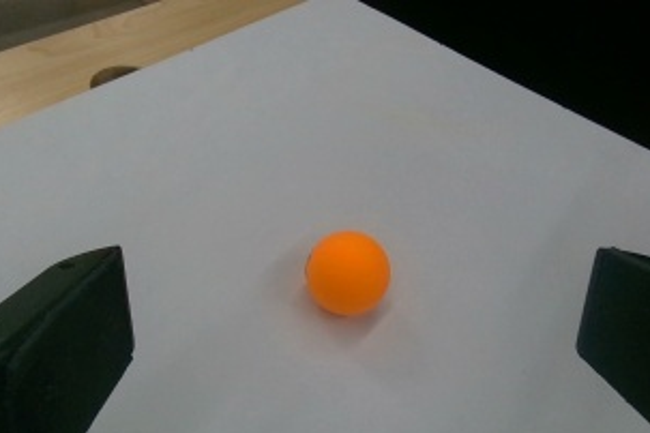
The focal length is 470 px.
> Do you know how wide the orange ball is (mm)? Digits only.
39
